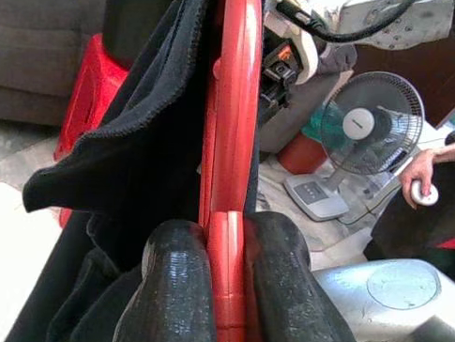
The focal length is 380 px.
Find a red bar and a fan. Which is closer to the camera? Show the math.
Red bar: pixel (232, 110), depth ≈ 8.5 cm
Fan: pixel (360, 129), depth ≈ 127.4 cm
Compare the depths: 8.5 < 127.4
Closer to the camera: red bar
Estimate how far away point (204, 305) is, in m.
0.063
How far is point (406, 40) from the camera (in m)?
0.319
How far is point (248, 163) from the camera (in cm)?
8.6
